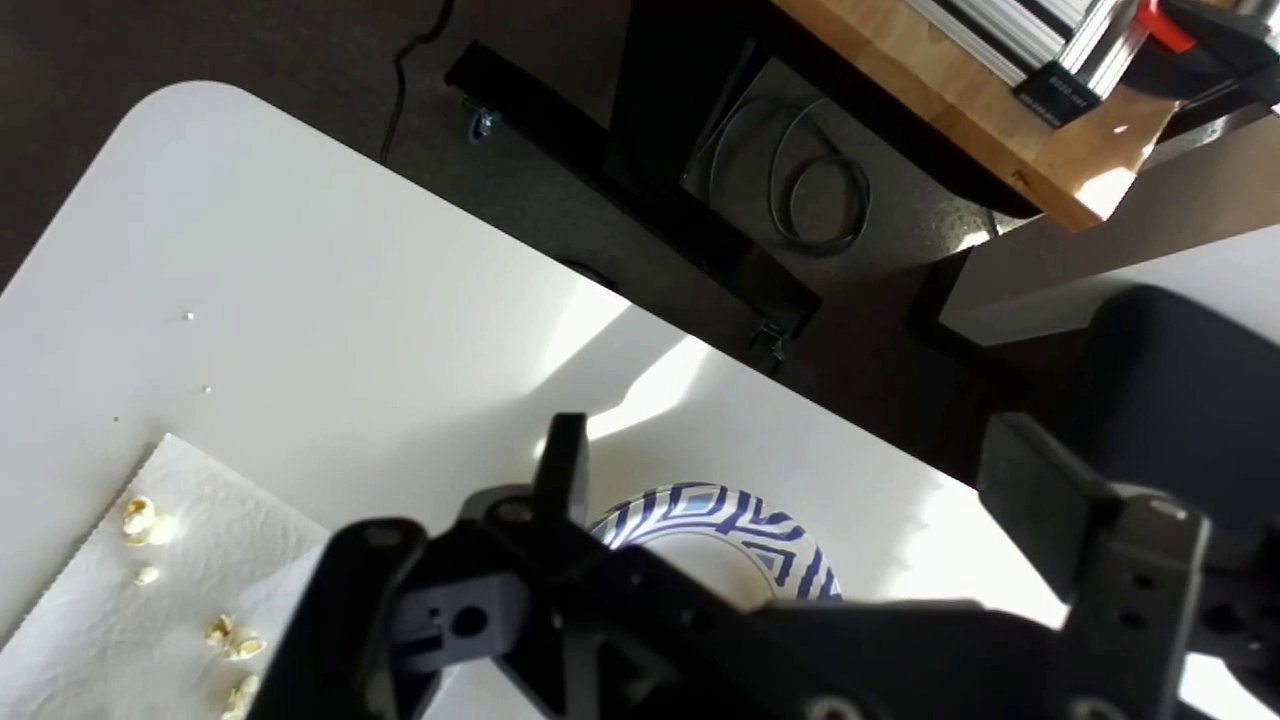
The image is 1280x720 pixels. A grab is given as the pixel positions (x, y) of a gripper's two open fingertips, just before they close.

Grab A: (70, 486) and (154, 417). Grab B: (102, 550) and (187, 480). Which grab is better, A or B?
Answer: B

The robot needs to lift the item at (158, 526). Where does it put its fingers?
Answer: [[113, 543], [184, 495]]

